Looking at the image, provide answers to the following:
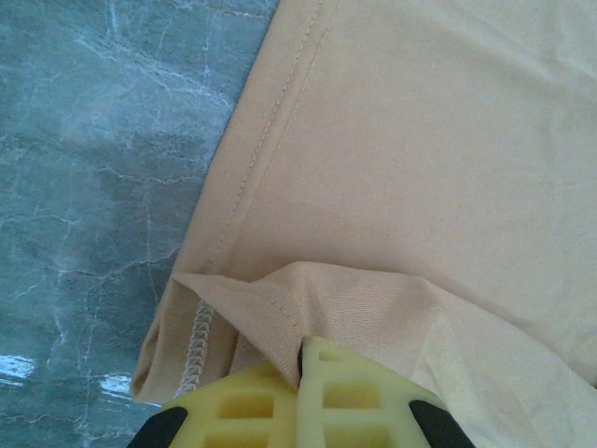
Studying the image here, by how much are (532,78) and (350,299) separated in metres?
0.13

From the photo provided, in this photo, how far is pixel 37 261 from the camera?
0.358ft

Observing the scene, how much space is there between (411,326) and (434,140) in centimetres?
7.5

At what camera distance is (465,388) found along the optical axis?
172mm

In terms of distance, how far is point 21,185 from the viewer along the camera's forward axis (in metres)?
0.10

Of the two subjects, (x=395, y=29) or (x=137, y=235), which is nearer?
(x=137, y=235)

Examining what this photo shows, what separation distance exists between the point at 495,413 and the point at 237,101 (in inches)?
7.47

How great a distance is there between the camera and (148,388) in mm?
119

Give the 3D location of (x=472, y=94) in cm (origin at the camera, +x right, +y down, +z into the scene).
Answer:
(7.6, -5.5, 15.4)

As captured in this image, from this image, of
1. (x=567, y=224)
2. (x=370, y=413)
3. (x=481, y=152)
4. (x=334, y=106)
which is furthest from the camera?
(x=567, y=224)

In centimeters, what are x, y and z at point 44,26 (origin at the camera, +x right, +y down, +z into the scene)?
(-7.0, -5.5, 10.2)

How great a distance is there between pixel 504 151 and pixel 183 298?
0.15 metres

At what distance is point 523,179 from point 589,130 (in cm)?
4.8

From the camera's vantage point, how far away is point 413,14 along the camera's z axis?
14.0cm

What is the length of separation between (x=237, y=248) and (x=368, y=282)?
0.05 metres

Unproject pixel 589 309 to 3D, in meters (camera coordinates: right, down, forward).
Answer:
(0.162, 0.046, 0.200)

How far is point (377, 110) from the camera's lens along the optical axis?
14.0cm

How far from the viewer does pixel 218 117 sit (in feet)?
0.40

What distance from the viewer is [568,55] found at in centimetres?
17.0

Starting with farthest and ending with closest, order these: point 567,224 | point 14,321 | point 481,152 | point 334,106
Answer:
point 567,224 → point 481,152 → point 334,106 → point 14,321

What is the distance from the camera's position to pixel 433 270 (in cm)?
15.9

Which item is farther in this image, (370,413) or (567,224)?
(567,224)
